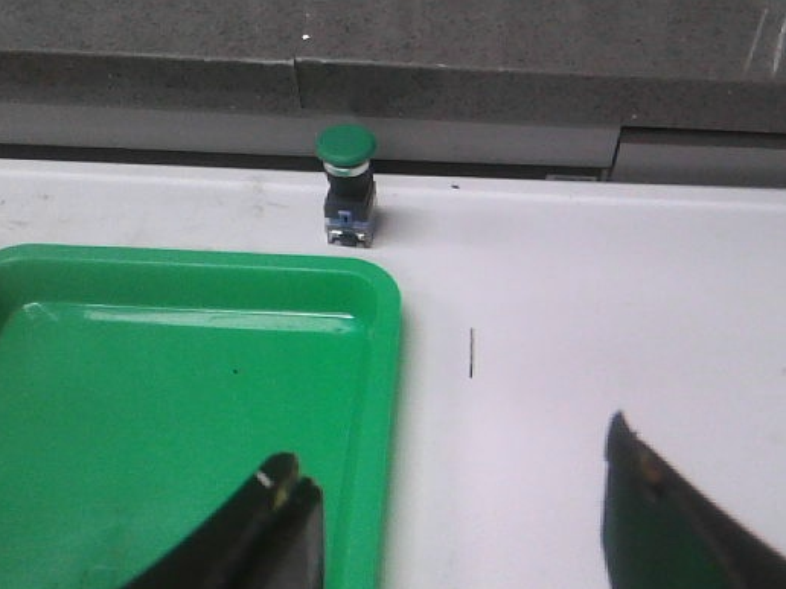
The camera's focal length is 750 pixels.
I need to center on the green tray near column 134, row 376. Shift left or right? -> Left.
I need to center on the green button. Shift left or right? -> Left.
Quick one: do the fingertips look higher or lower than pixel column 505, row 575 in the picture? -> Higher.
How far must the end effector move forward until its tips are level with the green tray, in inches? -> Approx. 11.4 in.
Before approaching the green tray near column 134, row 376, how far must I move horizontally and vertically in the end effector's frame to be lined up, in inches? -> Left 7.2 in and down 4.8 in.
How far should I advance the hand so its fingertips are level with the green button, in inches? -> Approx. 14.6 in.
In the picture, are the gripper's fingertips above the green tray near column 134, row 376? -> No.
